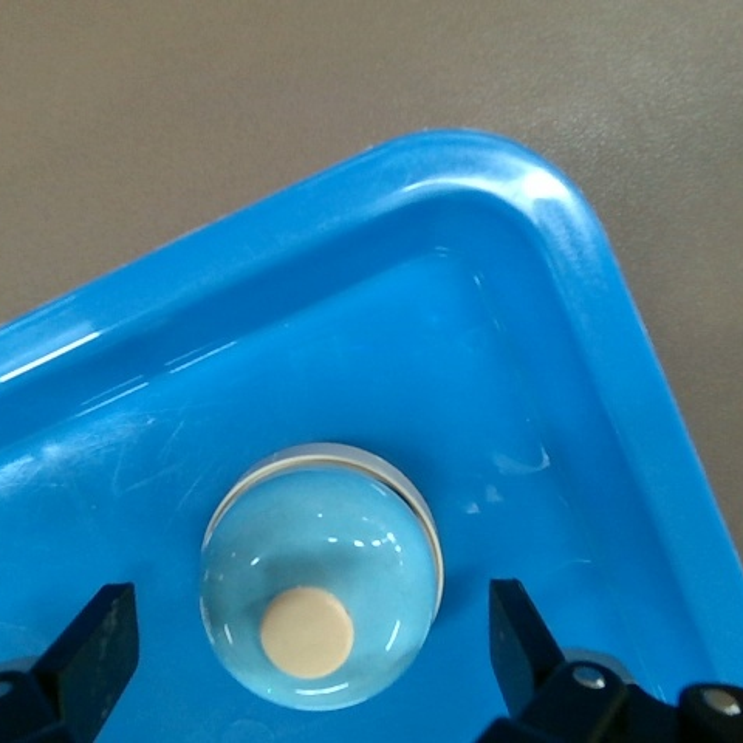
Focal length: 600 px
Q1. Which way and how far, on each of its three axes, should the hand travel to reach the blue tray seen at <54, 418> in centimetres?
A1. 7.1 cm to the left, 4.7 cm up, 0.8 cm forward

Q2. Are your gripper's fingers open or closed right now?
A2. Open, spread apart

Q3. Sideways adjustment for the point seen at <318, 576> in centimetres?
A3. 0.3 cm to the right

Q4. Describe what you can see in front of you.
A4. A glossy blue tray with raised, rounded edges sits on a plain brownish-grey surface. In the tray is a round, shiny pale blue piece with a beige circle and a pale rim, which looks like a small cup or bowl. Your black gripper fingers are visible at the lower left and lower right.

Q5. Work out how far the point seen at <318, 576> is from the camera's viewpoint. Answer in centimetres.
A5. 13.1 cm

